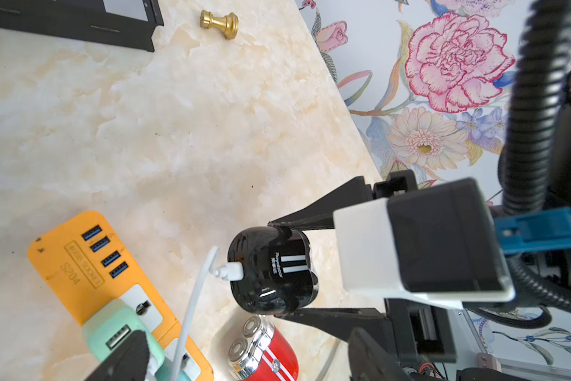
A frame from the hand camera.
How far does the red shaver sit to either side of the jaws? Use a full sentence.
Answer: The TCP must translate sideways to align with the red shaver, by 1.3 centimetres to the right.
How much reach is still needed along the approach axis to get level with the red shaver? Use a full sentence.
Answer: Measured along the approach axis, the fingertips are short of the red shaver by 7.6 centimetres.
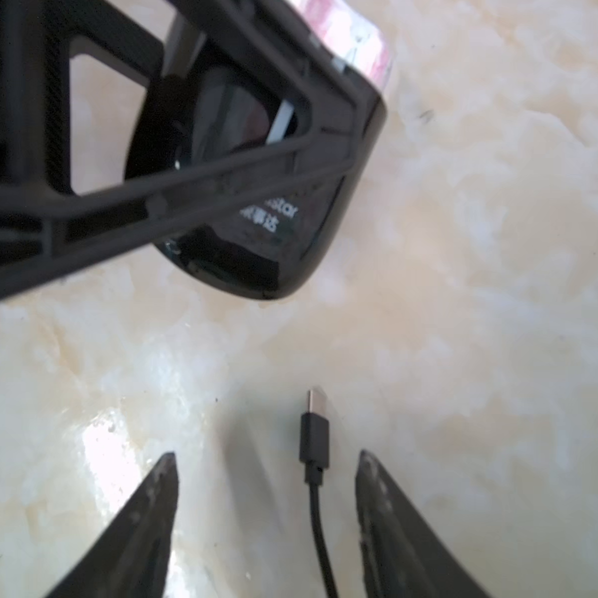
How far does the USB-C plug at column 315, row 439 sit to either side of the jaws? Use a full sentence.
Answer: The TCP must translate sideways to align with the USB-C plug at column 315, row 439, by 1.6 centimetres to the right.
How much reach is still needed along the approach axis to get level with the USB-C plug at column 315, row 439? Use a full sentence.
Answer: Measured along the approach axis, the fingertips are short of the USB-C plug at column 315, row 439 by 1.7 centimetres.
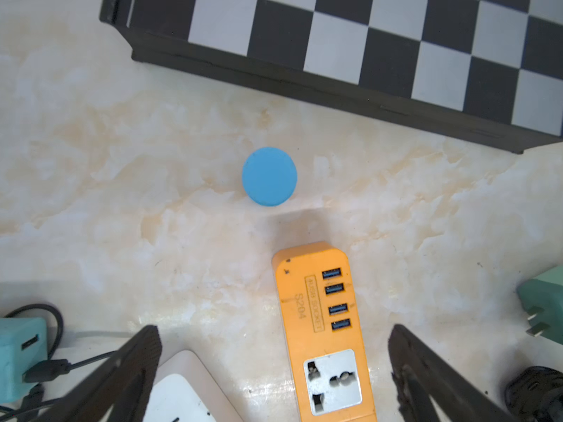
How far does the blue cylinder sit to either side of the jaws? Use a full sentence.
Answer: The TCP must translate sideways to align with the blue cylinder, by 0.3 centimetres to the left.
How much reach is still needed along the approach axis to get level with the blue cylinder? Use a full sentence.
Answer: Measured along the approach axis, the fingertips are short of the blue cylinder by 5.5 centimetres.
